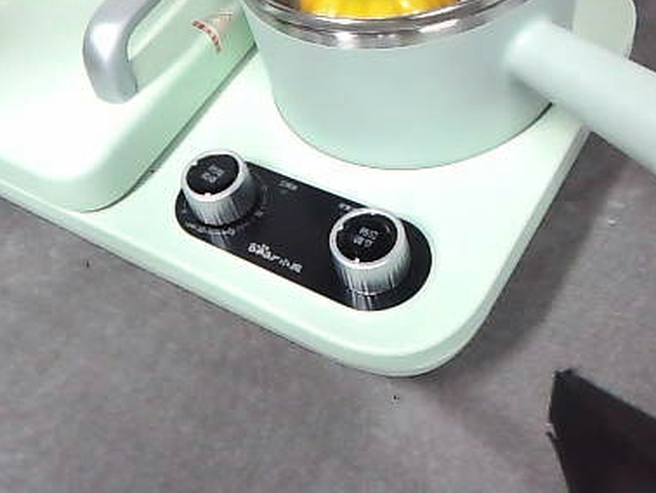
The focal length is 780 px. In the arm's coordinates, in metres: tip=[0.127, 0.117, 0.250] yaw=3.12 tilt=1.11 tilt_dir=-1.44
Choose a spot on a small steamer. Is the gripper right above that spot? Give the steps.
Small steamer: pixel (422, 91)
Spot straight below the gripper: below the image
Error right in the image ≈ 0.035 m
Error up in the image ≈ 0.198 m
Image right, in the arm's axes = (cos(yaw), sin(yaw)) = (cos(3.12), sin(3.12)) = (-1.000, 0.022)
Image up, in the arm's axes = (-sin(yaw), cos(yaw)) = (-0.022, -1.000)
Move = error right × image right + error up × image up = 0.035 × (-1.000, 0.022) + 0.198 × (-0.022, -1.000) = (-0.039, -0.197) m
Goal = tip + move = (0.127, 0.117) + (-0.039, -0.197) = (0.088, -0.080) m
Length of the move = √((-0.039)² + (-0.197)²) = 0.201 m
Lined up (within 0.02 m)? 0.201 ≥ 0.02, so no
